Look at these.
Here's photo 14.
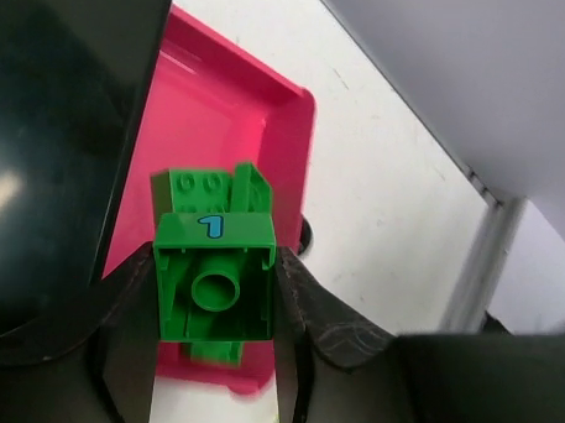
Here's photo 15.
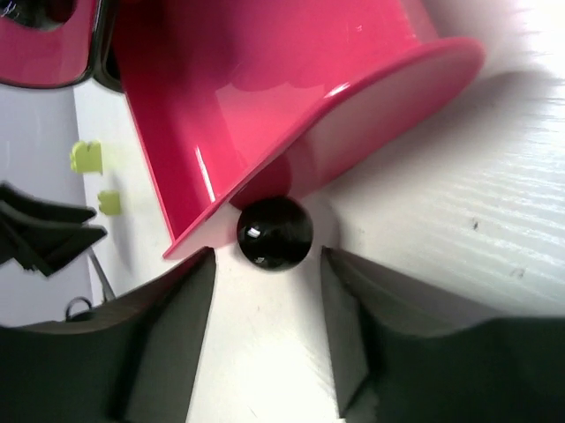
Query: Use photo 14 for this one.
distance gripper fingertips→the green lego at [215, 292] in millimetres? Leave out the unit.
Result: 17
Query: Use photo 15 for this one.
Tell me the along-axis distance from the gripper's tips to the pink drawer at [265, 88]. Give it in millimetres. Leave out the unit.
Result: 65
